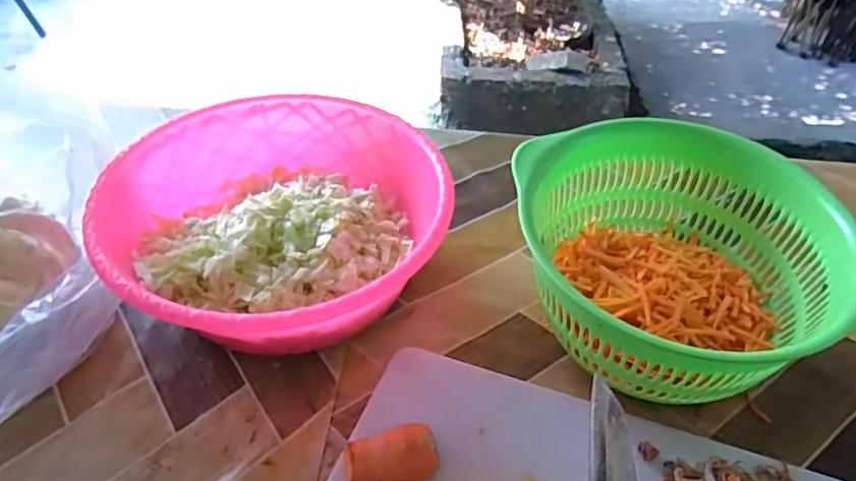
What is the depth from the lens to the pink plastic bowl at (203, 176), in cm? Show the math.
Edge pixels: (83, 221), (451, 221)
Actual span across the line of sight: about 28.3 cm
Apparent span = 451 - 83 = 368 px
Focal length: about 600 px
Depth = focal length * actual span / apparent span = 600 * 28.3 / 368 = 46.1 cm
